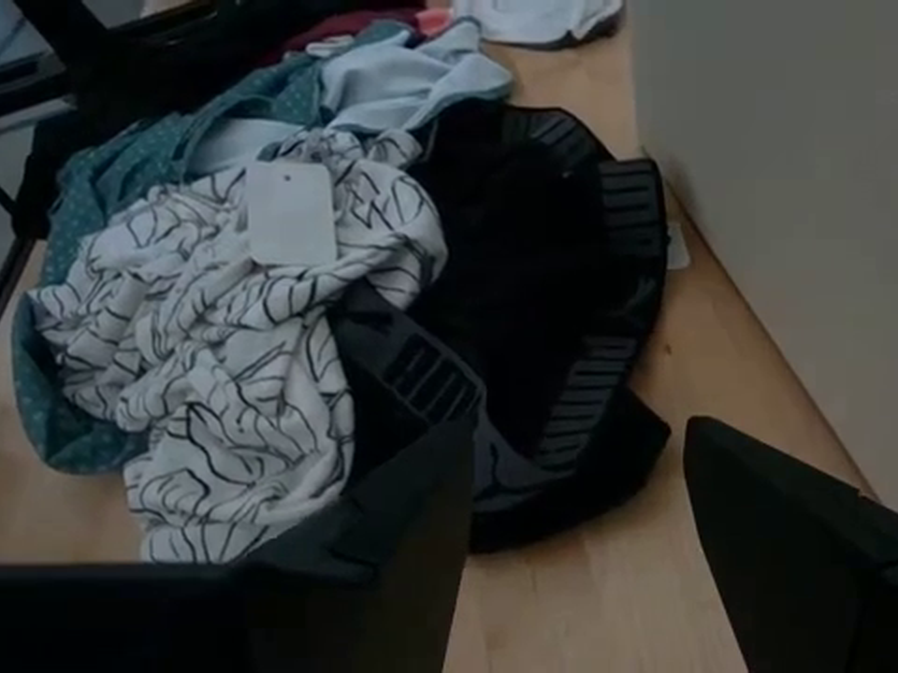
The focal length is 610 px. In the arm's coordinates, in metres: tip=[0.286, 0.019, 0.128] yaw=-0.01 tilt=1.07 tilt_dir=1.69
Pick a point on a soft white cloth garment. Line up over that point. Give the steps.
Soft white cloth garment: at (186, 329)
Spot straight below the gripper: (633, 636)
Error right in the picture ≈ -0.175 m
Error up in the picture ≈ 0.115 m
Picture right, in the arm's axes = (cos(yaw), sin(yaw)) = (cos(-0.01), sin(-0.01)) = (1.000, -0.010)
Picture up, in the arm's axes = (-sin(yaw), cos(yaw)) = (0.010, 1.000)
Move = error right * picture right + error up * picture up = -0.175 * (1.000, -0.010) + 0.115 * (0.010, 1.000) = (-0.174, 0.117) m
New position = tip + move = (0.286, 0.019) + (-0.174, 0.117) = (0.112, 0.136) m
Length of the move = sqrt((-0.174)^2 + 0.117^2) = 0.210 m
Lined up to begin with (within 0.02 m)? 0.210 >= 0.02, so no
